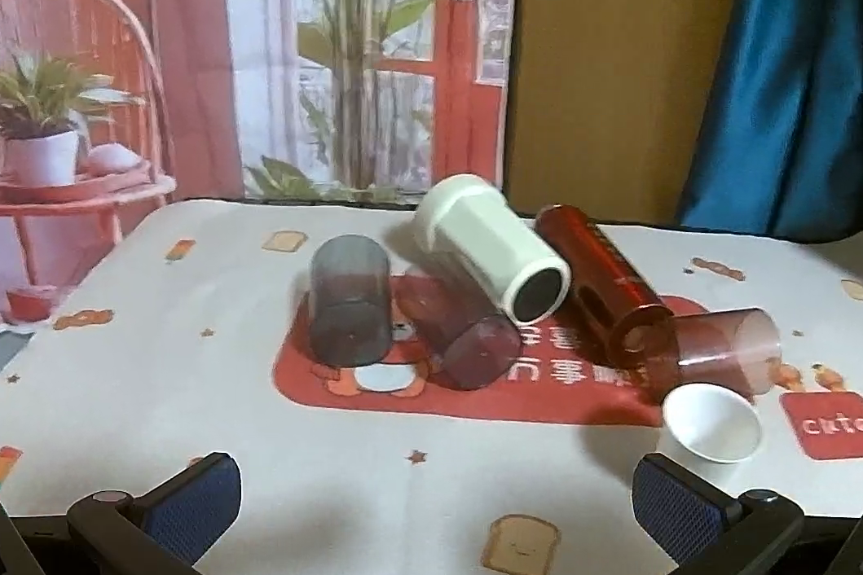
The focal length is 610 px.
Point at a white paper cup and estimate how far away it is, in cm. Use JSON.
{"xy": [713, 423], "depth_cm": 34.7}
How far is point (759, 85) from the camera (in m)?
0.55
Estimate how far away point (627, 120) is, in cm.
70.2
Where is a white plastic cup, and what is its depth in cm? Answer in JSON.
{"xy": [464, 217], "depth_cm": 51.0}
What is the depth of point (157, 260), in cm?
57.7
